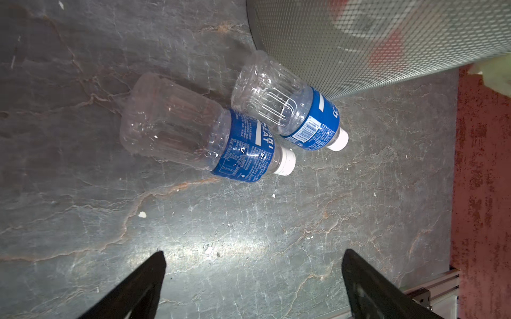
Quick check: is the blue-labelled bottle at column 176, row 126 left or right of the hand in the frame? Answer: Left.
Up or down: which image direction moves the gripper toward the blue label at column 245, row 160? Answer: Up.
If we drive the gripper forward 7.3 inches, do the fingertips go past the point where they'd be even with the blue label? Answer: Yes.
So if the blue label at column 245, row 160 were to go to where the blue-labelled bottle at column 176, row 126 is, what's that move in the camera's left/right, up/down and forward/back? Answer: 2.0 inches to the left; 0.9 inches up; 1.0 inches back.
